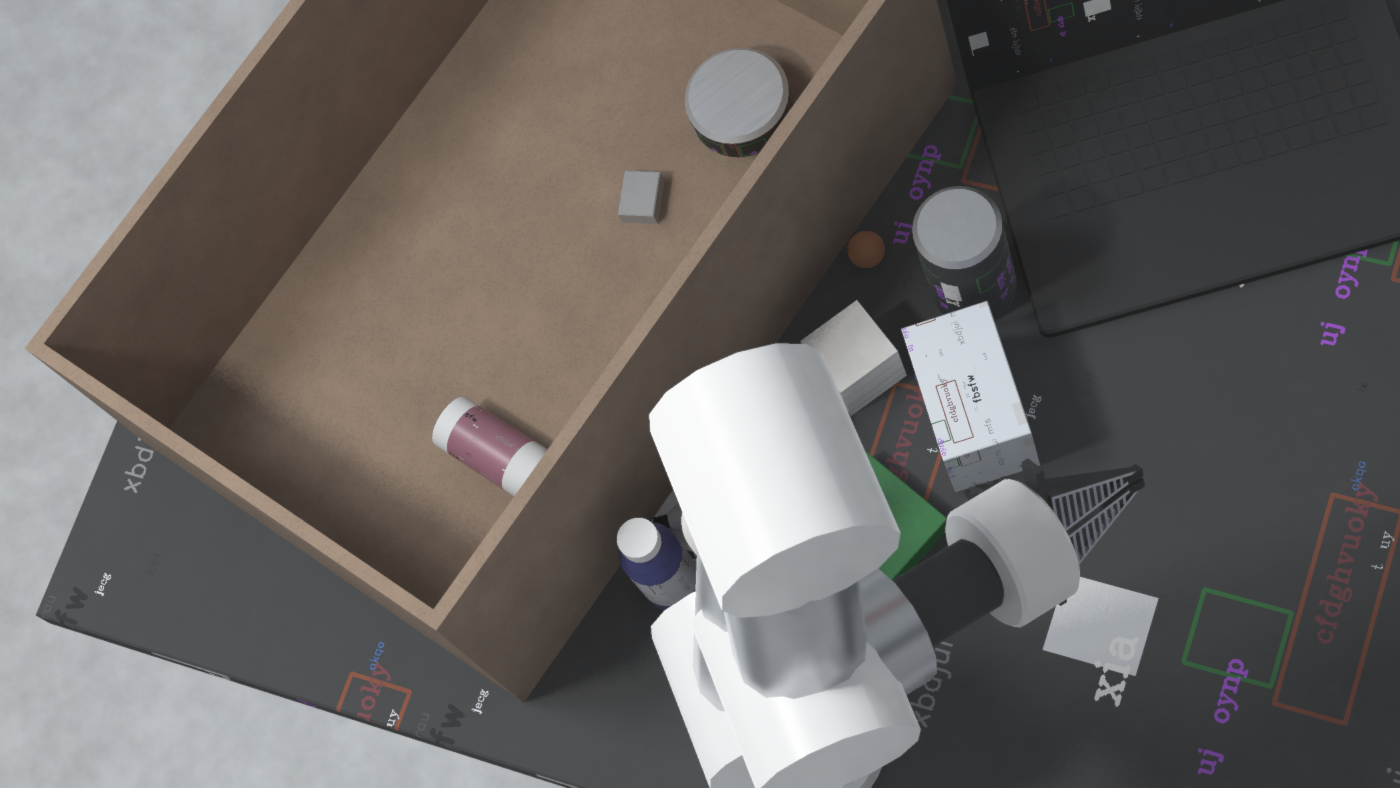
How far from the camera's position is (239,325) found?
2075 mm

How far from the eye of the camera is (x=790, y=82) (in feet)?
6.741

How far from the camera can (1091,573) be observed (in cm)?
186.8

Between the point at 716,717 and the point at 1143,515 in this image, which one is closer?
the point at 716,717

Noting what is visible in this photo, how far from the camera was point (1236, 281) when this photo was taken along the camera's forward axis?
191.1 centimetres

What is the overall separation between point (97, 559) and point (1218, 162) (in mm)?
943

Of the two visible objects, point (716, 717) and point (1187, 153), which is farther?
point (1187, 153)

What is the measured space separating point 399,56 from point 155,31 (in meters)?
1.251

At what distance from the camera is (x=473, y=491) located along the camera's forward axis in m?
1.991

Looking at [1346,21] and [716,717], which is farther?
[1346,21]

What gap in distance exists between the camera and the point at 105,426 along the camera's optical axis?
119.85 inches

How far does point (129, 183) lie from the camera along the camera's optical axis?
3.154 meters

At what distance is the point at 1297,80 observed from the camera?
6.410ft

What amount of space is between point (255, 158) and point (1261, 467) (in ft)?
2.638

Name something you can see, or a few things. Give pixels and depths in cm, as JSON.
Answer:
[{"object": "block", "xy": [857, 356], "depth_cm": 190.8}, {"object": "can", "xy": [737, 101], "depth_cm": 201.9}]

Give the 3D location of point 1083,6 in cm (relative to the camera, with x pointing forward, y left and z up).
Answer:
(194.1, -29.4, 29.7)

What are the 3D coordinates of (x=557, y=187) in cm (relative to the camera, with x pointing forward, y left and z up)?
(206.7, 11.6, 16.9)

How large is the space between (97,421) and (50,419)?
0.062 meters
